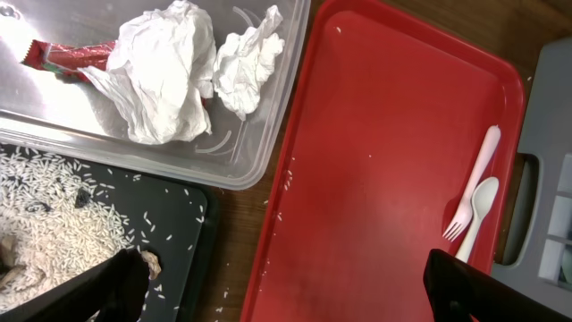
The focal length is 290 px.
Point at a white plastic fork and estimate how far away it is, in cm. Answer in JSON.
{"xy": [463, 214], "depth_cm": 35.1}
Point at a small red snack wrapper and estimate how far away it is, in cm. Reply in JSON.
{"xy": [58, 58], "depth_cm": 22.5}
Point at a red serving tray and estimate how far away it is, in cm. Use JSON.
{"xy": [404, 94], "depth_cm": 33.8}
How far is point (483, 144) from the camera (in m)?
0.365
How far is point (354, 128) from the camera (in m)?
0.320
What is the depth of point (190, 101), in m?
0.247
